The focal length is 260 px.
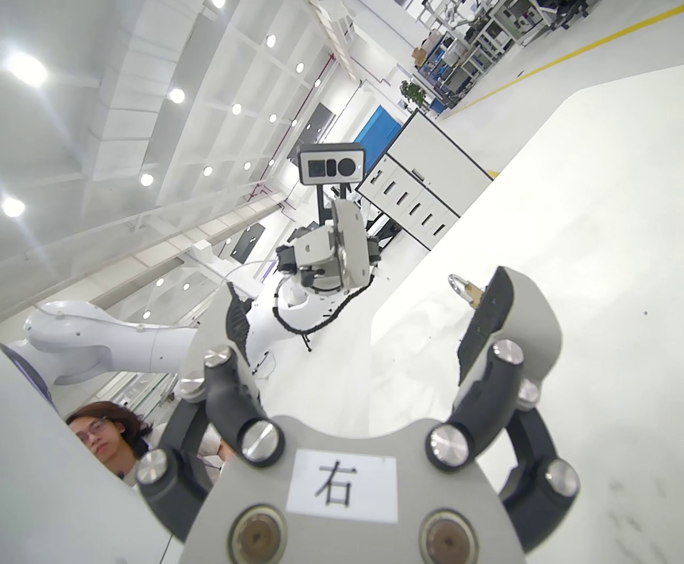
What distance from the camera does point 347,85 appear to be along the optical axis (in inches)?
216.27

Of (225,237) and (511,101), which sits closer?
(511,101)

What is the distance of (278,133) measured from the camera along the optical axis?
5.72 metres

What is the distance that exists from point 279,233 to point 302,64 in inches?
134.59

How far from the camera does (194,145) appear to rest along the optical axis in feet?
12.96

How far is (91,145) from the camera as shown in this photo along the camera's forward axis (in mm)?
2599

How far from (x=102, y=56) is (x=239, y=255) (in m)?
3.97

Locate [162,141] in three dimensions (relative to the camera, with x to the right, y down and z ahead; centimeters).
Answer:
(-258.6, -186.7, 339.7)

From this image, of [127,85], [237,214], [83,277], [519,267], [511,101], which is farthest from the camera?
[237,214]

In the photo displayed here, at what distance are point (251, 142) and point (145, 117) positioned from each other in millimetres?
2389

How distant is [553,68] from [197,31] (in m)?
4.00

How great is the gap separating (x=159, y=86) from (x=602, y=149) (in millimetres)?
4152

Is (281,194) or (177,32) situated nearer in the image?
(177,32)

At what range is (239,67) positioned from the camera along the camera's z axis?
3651 millimetres

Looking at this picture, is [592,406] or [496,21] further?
[496,21]

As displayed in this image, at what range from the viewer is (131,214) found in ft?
12.29

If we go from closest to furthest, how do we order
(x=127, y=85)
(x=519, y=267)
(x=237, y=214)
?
1. (x=519, y=267)
2. (x=127, y=85)
3. (x=237, y=214)

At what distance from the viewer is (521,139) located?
6.946 feet

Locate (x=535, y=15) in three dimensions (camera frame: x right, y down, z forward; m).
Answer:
(2.738, -3.700, 3.194)

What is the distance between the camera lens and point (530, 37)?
11.963 feet

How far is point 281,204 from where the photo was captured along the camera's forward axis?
19.125ft

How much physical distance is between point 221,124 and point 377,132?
3.39 meters

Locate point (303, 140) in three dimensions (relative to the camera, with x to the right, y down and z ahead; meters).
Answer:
(-0.930, -3.047, 5.759)
